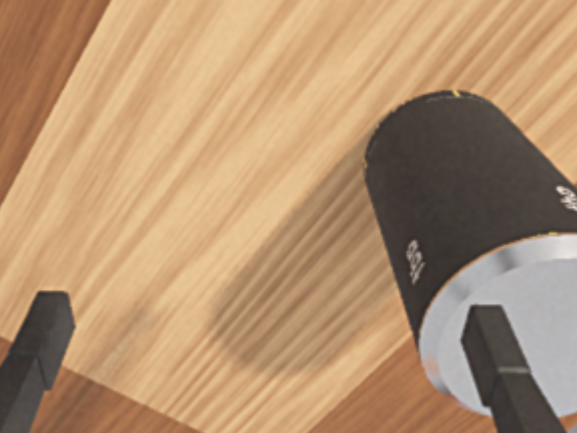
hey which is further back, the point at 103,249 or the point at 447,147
The point at 103,249 is deeper.

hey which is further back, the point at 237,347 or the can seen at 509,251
The point at 237,347 is deeper.

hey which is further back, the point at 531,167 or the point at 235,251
The point at 235,251 is deeper.

